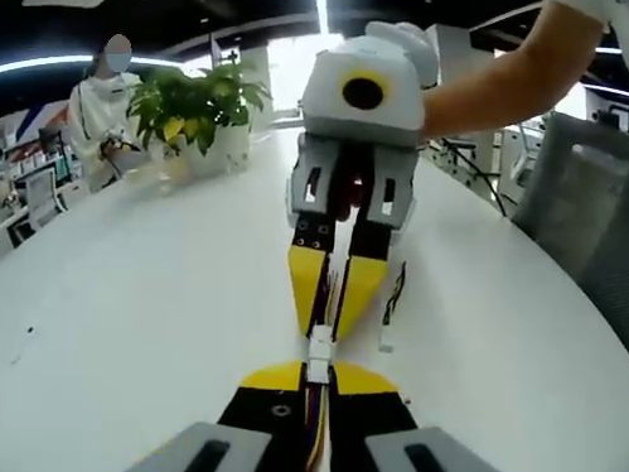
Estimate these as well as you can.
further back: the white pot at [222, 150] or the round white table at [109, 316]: white pot
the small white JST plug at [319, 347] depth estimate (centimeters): 12.3
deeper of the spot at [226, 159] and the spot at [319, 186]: spot at [226, 159]
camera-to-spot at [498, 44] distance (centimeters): 297.3
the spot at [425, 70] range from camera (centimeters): 13.9
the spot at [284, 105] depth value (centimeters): 432.5
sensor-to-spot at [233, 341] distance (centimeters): 16.7
